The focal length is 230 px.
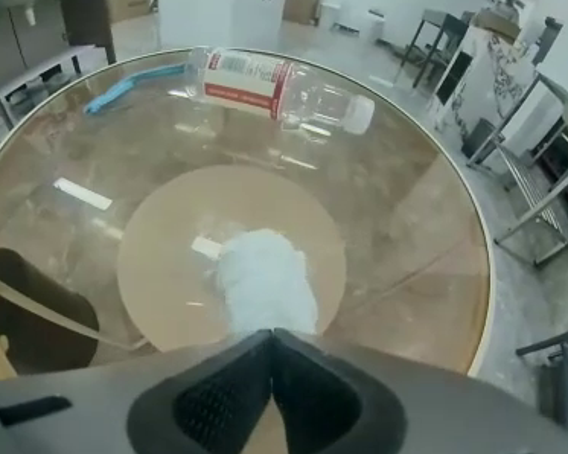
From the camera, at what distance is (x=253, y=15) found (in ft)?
5.015

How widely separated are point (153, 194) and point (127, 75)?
0.768 feet

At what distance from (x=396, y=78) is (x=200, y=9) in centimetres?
199.3

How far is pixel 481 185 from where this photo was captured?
119.7 cm

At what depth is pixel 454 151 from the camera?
1.342 metres

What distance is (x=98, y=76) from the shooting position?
0.252 meters

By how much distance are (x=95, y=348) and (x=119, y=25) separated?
3511mm

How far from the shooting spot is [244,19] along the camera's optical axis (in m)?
1.435

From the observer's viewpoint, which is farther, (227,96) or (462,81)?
(462,81)

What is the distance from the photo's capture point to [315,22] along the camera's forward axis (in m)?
3.151

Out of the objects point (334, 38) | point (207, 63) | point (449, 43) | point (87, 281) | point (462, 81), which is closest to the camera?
point (207, 63)

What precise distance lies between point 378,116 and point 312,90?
0.725 feet

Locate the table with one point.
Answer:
(405, 214)

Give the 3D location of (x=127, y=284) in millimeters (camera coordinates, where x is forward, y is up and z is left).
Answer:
(332, -98, 261)

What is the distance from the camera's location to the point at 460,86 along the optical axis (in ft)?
3.891

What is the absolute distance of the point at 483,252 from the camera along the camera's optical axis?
8.11 inches

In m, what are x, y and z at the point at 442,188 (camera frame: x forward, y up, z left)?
(0.290, 0.053, -0.225)

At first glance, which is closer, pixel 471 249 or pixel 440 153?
pixel 471 249
